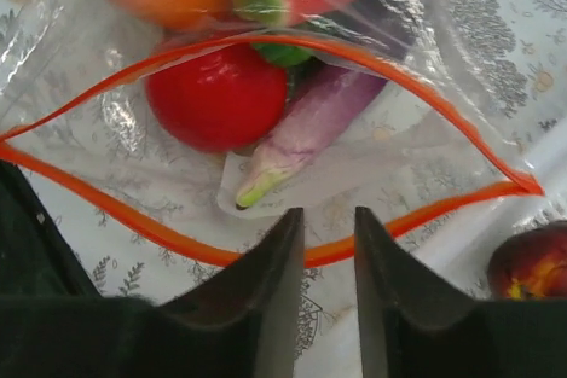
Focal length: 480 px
Query: From the wrist camera's view, if the gripper slides right, is it moving away from or toward the red apple near (562, 260)?
a) toward
b) away from
Result: a) toward
Query: When laying out callouts, which side of the red apple near (562, 260), left or right, is nearer the gripper?
a) right
b) left
Result: b) left
